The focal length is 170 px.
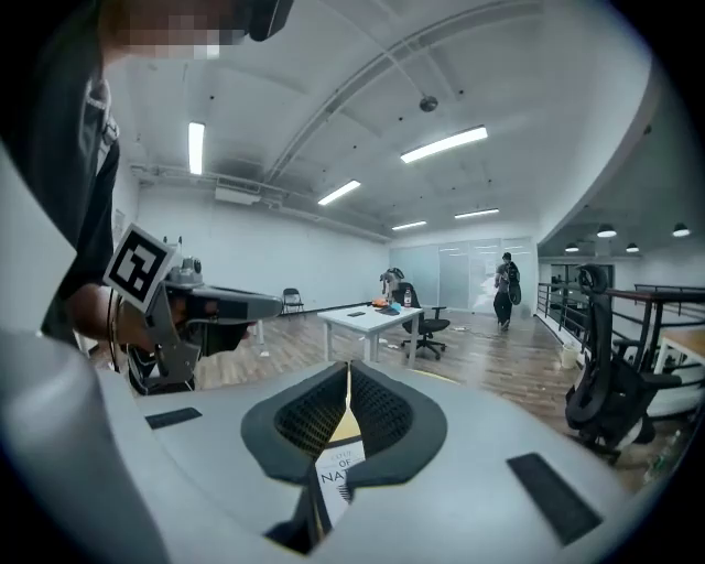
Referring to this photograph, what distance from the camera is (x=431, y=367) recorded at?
5.887ft

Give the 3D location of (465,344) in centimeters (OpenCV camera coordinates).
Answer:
(193.4, 108.9, 235.3)

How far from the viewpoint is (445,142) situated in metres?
1.606

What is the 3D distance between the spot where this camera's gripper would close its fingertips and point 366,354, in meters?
1.127

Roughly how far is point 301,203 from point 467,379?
15.807 feet

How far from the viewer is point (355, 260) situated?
592.1cm

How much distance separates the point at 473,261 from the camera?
15.313 ft

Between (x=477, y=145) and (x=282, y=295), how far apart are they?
566.0cm

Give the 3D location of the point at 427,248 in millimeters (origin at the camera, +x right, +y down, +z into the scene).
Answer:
(2928, -1148, 5837)

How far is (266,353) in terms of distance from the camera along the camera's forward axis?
214.9 centimetres

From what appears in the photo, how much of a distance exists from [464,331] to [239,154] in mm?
5700

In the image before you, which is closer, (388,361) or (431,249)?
(388,361)

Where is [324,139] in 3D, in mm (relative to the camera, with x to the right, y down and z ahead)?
(-468, -2611, 2559)

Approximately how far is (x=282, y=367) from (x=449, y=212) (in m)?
6.534

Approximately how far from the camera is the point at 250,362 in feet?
6.009

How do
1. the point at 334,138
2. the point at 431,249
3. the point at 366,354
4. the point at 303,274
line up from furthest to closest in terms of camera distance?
the point at 431,249 → the point at 303,274 → the point at 334,138 → the point at 366,354

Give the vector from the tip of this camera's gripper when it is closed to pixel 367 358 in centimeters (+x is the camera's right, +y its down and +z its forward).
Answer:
(13.3, 51.1, 100.4)

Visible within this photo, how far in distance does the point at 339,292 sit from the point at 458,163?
4874mm

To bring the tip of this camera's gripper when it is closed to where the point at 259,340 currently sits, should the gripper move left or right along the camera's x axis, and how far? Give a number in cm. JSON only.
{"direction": "left", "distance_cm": 149.2}

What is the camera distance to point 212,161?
2395 mm

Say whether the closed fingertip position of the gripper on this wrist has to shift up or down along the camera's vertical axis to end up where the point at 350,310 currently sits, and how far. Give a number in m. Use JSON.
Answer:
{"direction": "down", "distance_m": 0.259}

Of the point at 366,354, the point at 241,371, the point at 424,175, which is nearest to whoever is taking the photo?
the point at 366,354

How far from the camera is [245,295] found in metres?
0.161

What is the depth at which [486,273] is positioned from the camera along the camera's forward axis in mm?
4351

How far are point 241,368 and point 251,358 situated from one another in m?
0.274

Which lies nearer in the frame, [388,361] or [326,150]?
[388,361]
